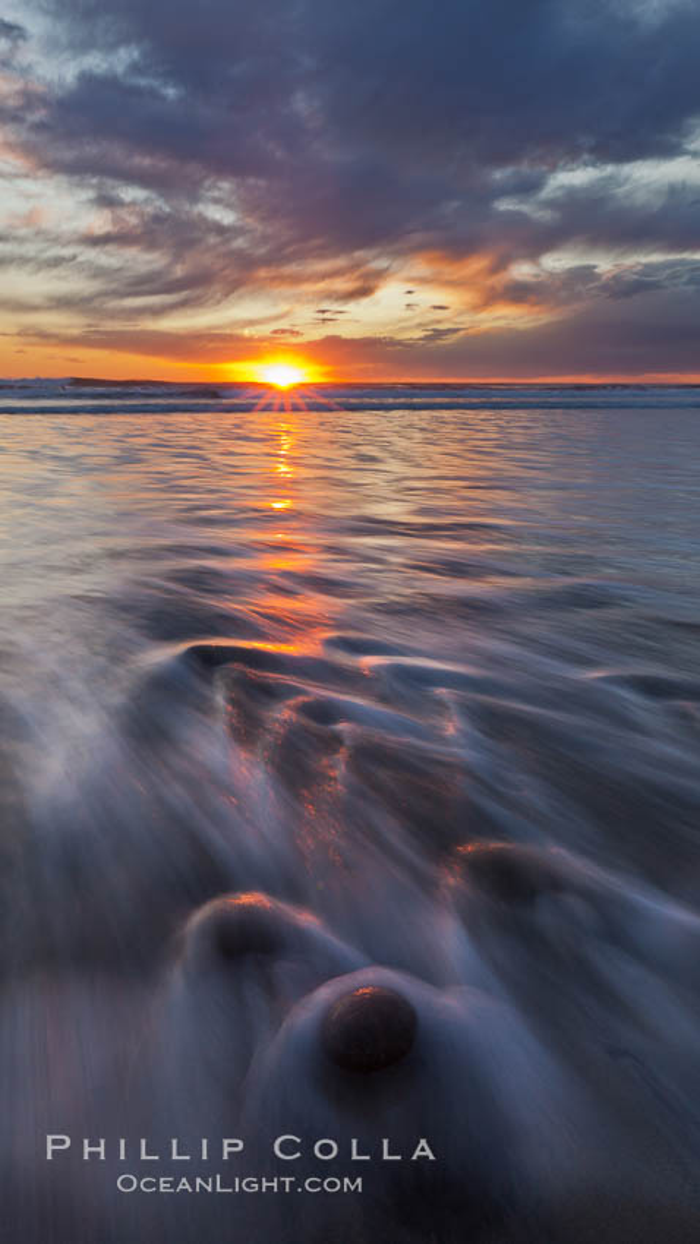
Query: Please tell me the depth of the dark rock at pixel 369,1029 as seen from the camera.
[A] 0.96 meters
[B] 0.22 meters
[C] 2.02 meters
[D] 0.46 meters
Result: A
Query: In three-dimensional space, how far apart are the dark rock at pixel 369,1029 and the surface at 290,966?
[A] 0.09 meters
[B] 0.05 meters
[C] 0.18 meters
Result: C
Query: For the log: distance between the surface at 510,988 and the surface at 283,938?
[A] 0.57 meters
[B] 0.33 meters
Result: B
